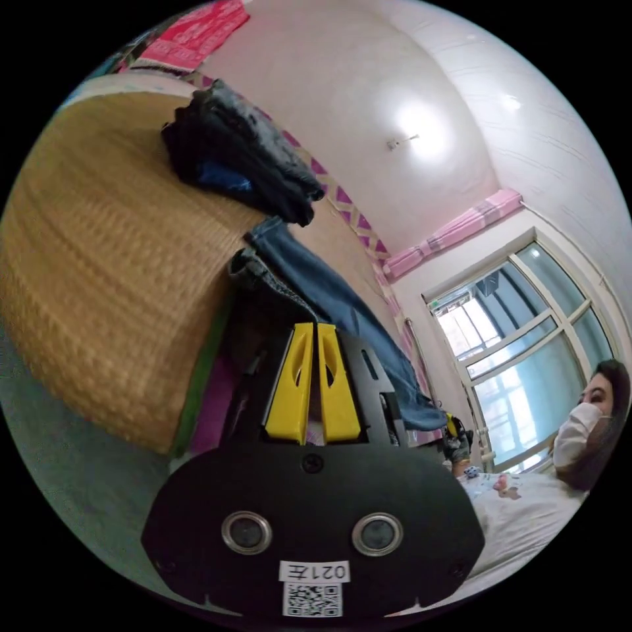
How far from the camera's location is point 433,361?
5.096ft

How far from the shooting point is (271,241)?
1.036ft

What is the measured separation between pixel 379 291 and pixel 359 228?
47.95 inches

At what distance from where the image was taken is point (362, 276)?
3.321 feet

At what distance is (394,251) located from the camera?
228.9cm

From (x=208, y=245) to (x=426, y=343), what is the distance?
1928 millimetres

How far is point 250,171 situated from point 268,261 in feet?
0.584

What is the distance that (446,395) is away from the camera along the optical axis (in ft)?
4.404

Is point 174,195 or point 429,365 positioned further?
point 429,365

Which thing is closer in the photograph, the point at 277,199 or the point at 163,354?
the point at 163,354

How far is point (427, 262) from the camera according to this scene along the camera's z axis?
2010 millimetres

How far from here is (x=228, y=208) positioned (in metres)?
0.268

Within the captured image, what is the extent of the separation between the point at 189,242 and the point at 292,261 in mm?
208

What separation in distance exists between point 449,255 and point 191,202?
8.080 feet

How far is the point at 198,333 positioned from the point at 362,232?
7.644ft

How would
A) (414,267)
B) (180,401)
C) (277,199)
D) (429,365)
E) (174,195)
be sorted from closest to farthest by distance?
(180,401), (174,195), (277,199), (429,365), (414,267)

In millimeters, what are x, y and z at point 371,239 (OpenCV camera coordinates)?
(665, -1049, 2174)

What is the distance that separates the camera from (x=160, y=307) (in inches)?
5.07

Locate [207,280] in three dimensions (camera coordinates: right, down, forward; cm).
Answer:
(-12.5, -4.8, 18.3)

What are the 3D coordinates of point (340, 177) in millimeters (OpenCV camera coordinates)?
(218, -1516, 1594)

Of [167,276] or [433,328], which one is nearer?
[167,276]

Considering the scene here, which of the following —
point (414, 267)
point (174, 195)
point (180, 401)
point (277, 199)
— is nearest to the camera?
point (180, 401)

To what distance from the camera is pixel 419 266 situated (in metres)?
2.074
